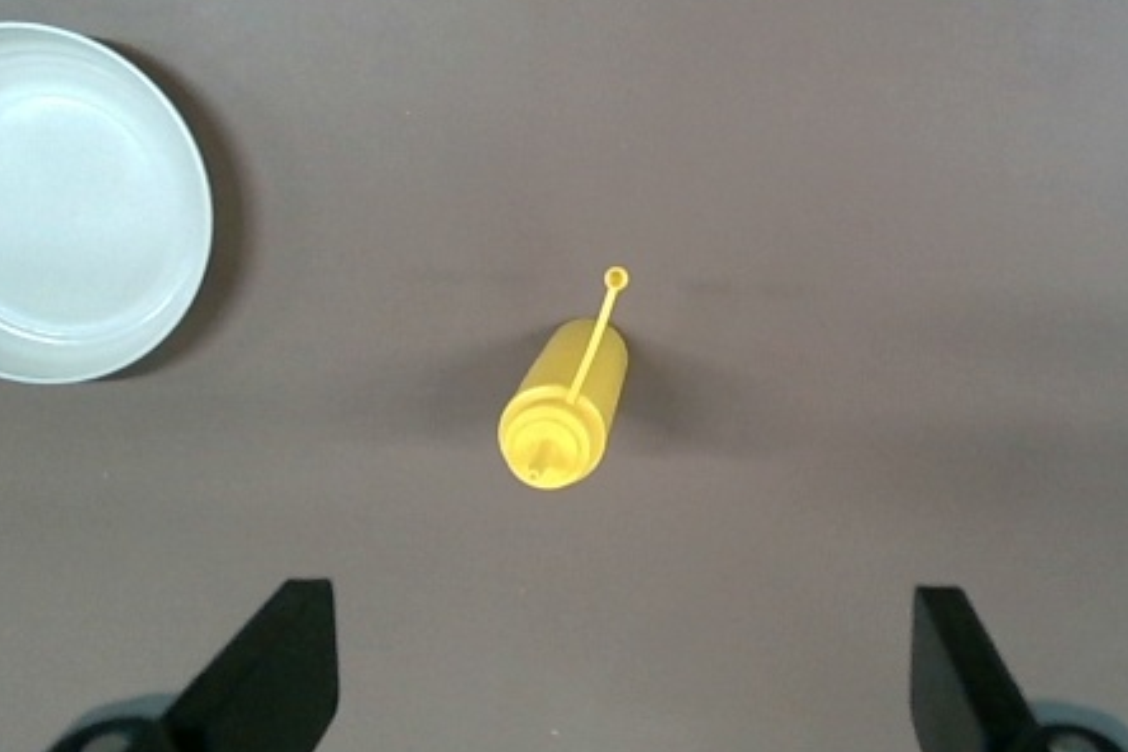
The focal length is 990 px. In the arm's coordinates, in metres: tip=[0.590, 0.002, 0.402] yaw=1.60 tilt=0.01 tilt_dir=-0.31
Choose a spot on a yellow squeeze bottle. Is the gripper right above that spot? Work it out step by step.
Yellow squeeze bottle: at (565, 405)
Where the gripper would land: (675, 265)
Error right in the image ≈ -0.046 m
Error up in the image ≈ -0.040 m
Image right, in the arm's axes = (cos(yaw), sin(yaw)) = (cos(1.60), sin(1.60)) = (-0.029, 1.000)
Image up, in the arm's axes = (-sin(yaw), cos(yaw)) = (-1.000, -0.029)
Move = error right · image right + error up · image up = -0.046 · (-0.029, 1.000) + (-0.040) · (-1.000, -0.029) = (0.041, -0.045) m
New position = tip + move = (0.590, 0.002) + (0.041, -0.045) = (0.631, -0.043) m
Distance to move = √(0.041² + (-0.045)²) = 0.061 m
Lined up (within 0.02 m)? 0.061 ≥ 0.02, so no
